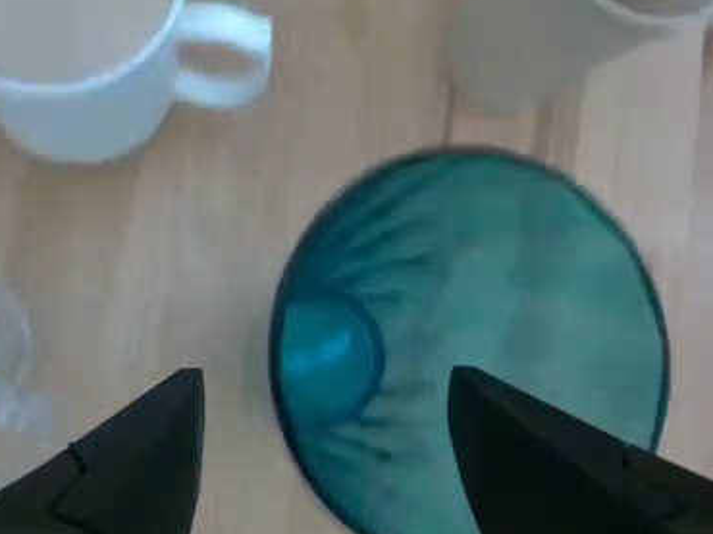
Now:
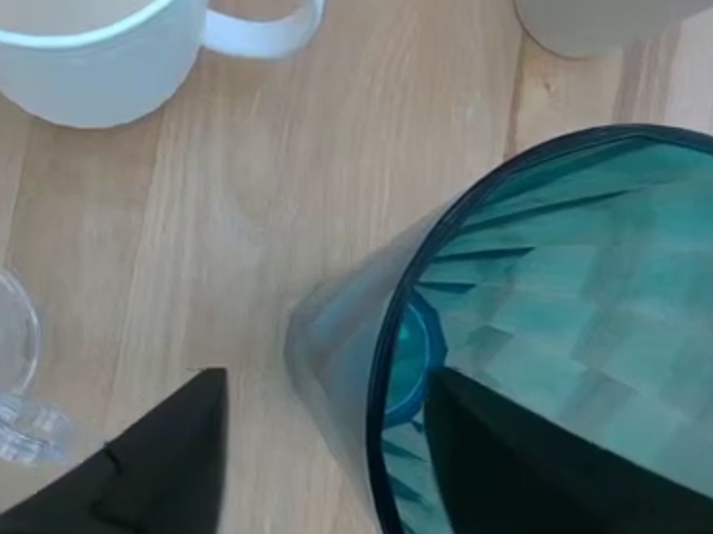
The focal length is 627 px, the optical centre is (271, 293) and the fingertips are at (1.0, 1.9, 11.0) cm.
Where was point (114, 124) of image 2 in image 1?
[100, 160]
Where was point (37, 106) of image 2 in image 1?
[34, 144]
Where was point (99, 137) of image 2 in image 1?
[86, 172]
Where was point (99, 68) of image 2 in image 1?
[87, 111]
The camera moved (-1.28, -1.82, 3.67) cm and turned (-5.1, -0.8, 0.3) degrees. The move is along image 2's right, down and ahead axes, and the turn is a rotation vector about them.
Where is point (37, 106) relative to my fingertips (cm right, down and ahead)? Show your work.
Match in image 1: (34, 144)
Lens distortion: small
Without the rotation = (34, 144) rotated by (5.1, 0.8, -0.3) degrees = (37, 86)
Disparity in y = 86 - 106 = -20 px
Pixels from centre = 86 - 293 = -207 px
Depth = (focal length * move down - pixels from centre * move ahead) / disparity = (627 * (-1.82) - (-207) * 3.67) / (-20) = (-1141.14 - (-759.69)) / (-20) = -381.45 / (-20) = 19.1 cm
Right of the camera = (x - centre x) * depth / focal length = (37 - 271) * 19.1 / 627 = -7.1 cm
Down from the camera = (y - centre y) * depth / focal length = (106 - 293) * 19.1 / 627 = -5.7 cm
From the fingertips = (right, down, depth) - fingertips = (-7.1, -5.7, 19.1) - (1.0, 1.9, 11.0) = (-8.1, -7.6, 8.1) cm
Is that point where the fingertips would close? no
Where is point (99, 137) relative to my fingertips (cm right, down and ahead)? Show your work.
Match in image 1: (86, 172)
Lens distortion: small
Without the rotation = (86, 172) rotated by (5.1, 0.8, -0.3) degrees = (91, 115)
Disparity in y = 115 - 137 = -22 px
Pixels from centre = 115 - 293 = -178 px
Depth = (focal length * move down - pixels from centre * move ahead) / disparity = (627 * (-1.82) - (-178) * 3.67) / (-22) = (-1141.14 - (-653.26)) / (-22) = -487.88 / (-22) = 22.2 cm
Right of the camera = (x - centre x) * depth / focal length = (99 - 271) * 22.2 / 627 = -6.1 cm
Down from the camera = (y - centre y) * depth / focal length = (137 - 293) * 22.2 / 627 = -5.5 cm
From the fingertips = (right, down, depth) - fingertips = (-6.1, -5.5, 22.2) - (1.0, 1.9, 11.0) = (-7.1, -7.4, 11.2) cm
Is that point where the fingertips would close? no
